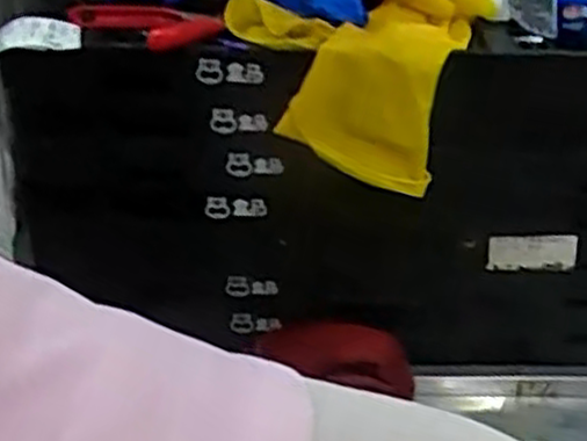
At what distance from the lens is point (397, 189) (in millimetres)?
713

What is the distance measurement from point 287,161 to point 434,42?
0.517 ft

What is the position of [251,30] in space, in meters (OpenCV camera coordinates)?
(-0.036, -0.159, 0.740)

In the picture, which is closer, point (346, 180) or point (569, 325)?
point (346, 180)

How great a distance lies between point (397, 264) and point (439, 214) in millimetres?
58

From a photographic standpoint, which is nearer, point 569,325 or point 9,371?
point 9,371

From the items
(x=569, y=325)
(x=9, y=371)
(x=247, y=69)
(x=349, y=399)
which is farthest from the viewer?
(x=569, y=325)

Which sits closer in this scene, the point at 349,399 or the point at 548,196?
the point at 349,399

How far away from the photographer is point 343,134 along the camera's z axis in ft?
2.326

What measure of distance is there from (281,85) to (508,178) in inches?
8.16

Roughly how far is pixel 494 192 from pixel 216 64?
0.846 ft

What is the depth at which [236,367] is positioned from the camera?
253 mm

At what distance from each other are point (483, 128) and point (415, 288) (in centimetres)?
15.9

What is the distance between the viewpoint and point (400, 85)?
69.5cm

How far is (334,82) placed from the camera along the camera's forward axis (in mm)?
701

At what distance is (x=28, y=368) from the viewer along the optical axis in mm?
211

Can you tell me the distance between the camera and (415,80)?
69.1 centimetres

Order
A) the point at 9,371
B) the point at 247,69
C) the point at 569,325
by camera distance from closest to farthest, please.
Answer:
the point at 9,371 → the point at 247,69 → the point at 569,325

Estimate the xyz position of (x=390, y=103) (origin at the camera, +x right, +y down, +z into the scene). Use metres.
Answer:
(0.077, -0.093, 0.699)

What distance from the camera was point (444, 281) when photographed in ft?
2.571

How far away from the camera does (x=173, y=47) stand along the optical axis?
700mm

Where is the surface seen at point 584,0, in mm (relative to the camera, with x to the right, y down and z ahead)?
(255, -193, 755)

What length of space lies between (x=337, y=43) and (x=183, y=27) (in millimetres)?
128
